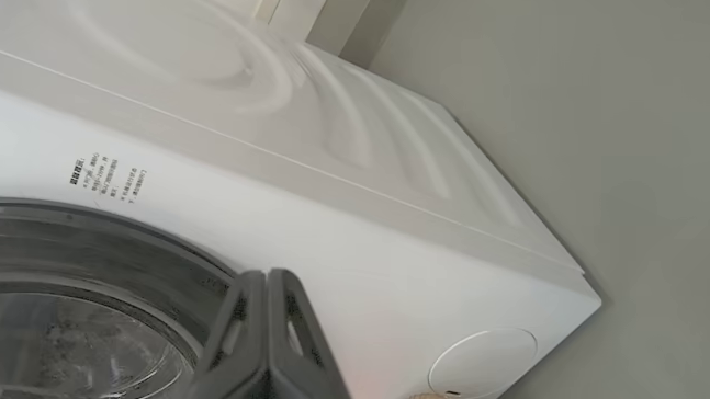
depth reading for point (182, 244):
0.373 m
depth to point (156, 194):
0.357 m
camera range to point (112, 66):
0.395 m
camera-to-point (42, 84) distance:
0.324 m
